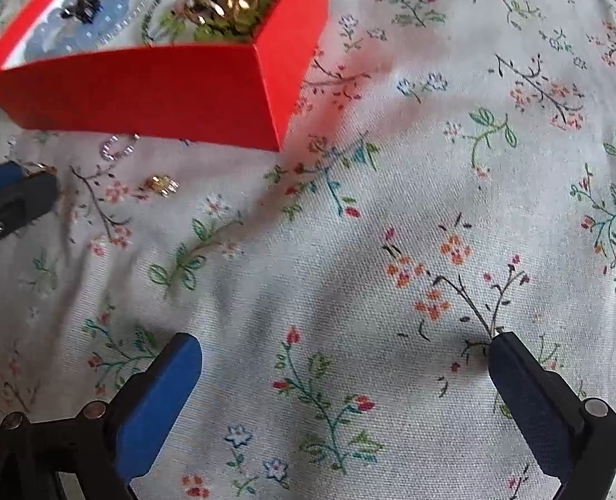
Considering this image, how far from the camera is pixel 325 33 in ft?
0.524

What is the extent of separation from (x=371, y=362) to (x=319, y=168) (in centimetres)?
7.5

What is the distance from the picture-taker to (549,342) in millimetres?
109

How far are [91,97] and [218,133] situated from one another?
0.064 meters

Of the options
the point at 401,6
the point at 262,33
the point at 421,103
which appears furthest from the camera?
the point at 401,6

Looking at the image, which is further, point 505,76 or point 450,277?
point 505,76

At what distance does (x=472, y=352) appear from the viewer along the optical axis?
0.112 metres

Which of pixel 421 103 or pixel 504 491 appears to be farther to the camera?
pixel 421 103

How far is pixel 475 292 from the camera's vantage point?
0.116 metres

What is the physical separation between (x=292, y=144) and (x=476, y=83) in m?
0.094

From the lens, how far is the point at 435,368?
112 mm

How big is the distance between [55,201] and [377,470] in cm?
19.3

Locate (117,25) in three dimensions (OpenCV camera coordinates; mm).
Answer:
(-98, -107, 124)

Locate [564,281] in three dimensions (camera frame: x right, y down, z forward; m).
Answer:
(0.104, 0.014, 0.113)

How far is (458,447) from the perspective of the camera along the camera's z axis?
0.337 feet

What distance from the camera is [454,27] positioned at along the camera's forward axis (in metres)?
0.147

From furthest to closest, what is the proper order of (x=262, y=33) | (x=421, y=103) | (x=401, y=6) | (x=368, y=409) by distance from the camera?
(x=401, y=6) > (x=421, y=103) > (x=368, y=409) > (x=262, y=33)

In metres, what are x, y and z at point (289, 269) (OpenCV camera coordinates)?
(-0.007, 0.007, 0.126)

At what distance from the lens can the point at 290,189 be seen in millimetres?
133

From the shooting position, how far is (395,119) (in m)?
0.134

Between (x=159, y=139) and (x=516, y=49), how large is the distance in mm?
194

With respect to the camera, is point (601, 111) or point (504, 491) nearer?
point (504, 491)

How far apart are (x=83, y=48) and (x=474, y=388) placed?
22.5cm
